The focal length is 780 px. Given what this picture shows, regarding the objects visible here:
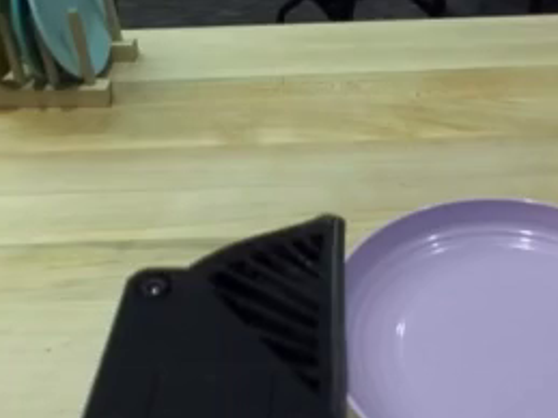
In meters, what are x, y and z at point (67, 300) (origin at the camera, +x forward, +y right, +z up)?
(0.426, -0.109, -0.047)

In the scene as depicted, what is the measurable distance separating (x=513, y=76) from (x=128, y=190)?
11.39 inches

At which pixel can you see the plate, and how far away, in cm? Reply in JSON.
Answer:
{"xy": [526, 319], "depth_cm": 38.0}

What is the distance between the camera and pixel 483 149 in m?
0.499

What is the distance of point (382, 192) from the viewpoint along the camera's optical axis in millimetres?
472

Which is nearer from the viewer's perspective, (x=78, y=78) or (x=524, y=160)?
(x=524, y=160)

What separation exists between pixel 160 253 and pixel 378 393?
0.157m

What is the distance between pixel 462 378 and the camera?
0.358 m

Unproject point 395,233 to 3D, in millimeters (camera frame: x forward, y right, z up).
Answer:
(411, 62, -13)

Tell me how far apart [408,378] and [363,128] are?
8.41 inches

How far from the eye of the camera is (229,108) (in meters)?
0.561

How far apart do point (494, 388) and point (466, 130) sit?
214 mm

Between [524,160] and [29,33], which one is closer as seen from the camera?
[524,160]

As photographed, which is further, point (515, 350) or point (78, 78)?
point (78, 78)

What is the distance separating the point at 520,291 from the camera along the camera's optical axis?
1.292ft

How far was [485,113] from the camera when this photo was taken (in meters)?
0.530

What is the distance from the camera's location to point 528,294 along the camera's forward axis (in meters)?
0.392

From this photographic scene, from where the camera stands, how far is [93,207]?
1.591 ft
